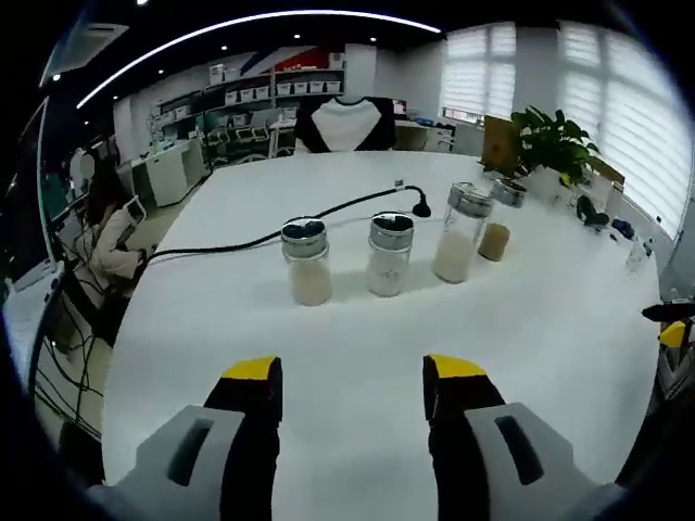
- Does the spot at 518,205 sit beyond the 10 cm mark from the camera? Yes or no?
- Yes.
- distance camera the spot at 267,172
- 64.8 cm.
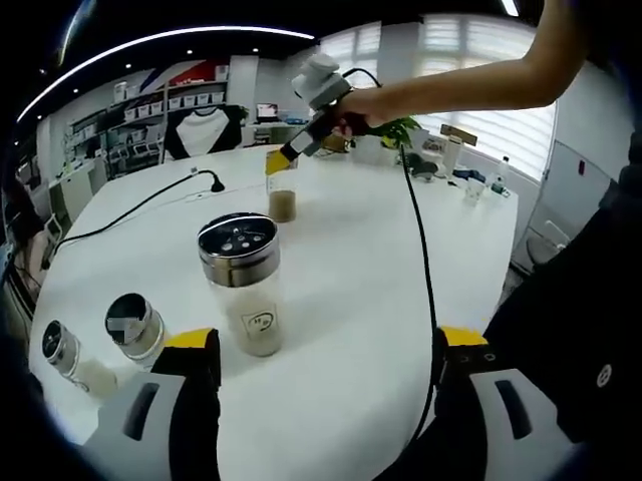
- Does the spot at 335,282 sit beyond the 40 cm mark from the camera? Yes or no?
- No.
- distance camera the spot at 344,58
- 254.8 cm.
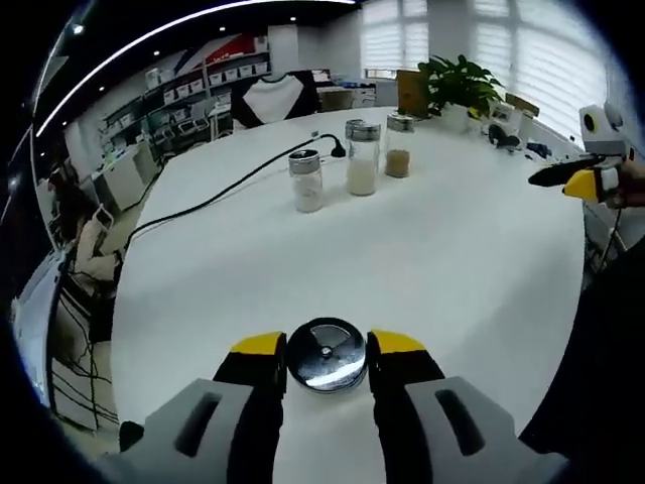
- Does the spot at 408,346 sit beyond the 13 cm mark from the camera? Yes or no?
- No.
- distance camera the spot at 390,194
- 35.4 cm.
